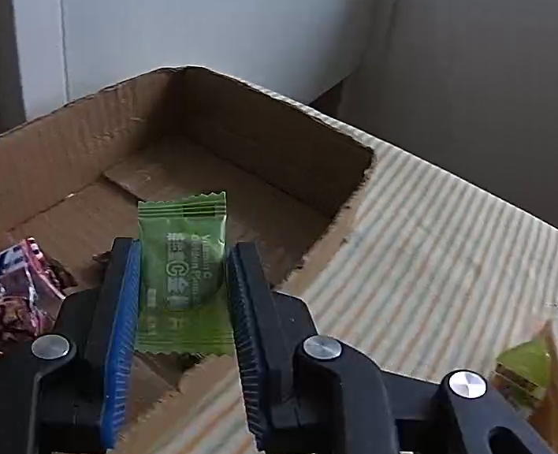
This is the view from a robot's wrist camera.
Is the cardboard box at (239, 139) farther from the camera than the green packet at (182, 277)? Format: JSON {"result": true}
Hey, which is nearer the camera, the surface at (433, 312) or the surface at (102, 300)? Format: JSON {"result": "surface at (102, 300)"}
The surface at (262, 299) is how far from the camera (mm)? No need to be exact. Format: JSON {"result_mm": 98}
Looking at this photo, what's the depth of the surface at (154, 246) (mm)? No need to be exact. Format: JSON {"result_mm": 120}
Checking: how far is the surface at (464, 273) from my camera right now (mm)? No need to be exact. Format: JSON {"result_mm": 316}
